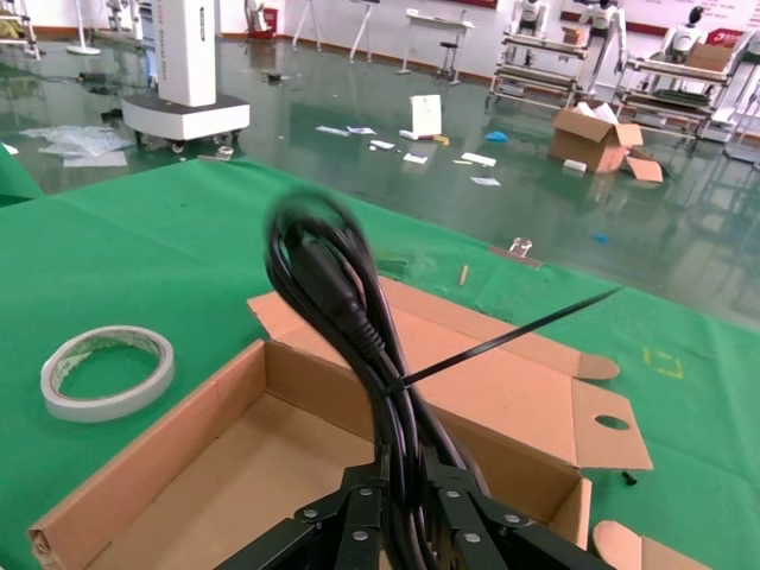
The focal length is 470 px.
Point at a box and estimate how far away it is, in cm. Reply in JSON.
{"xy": [597, 143], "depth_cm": 368.0}
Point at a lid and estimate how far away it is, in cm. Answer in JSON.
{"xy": [518, 391], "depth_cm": 38.3}
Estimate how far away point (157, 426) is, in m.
0.27
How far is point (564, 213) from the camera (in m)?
3.10
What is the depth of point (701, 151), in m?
5.28
